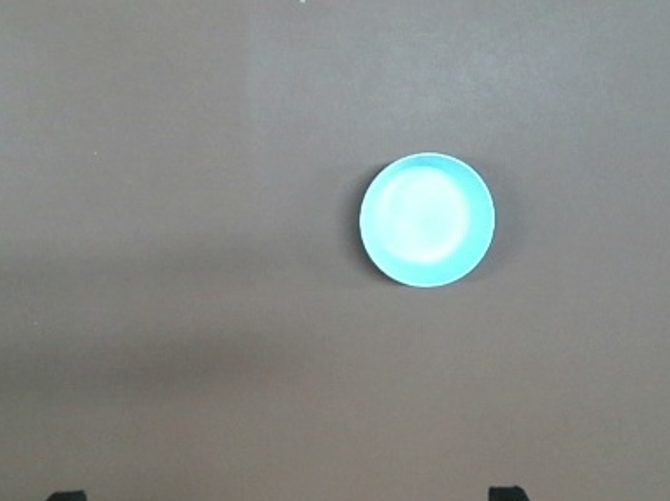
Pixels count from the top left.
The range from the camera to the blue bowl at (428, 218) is sixty-three centimetres.
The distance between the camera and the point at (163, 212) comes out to sixty-four centimetres.
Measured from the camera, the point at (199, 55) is sixty-two centimetres away.
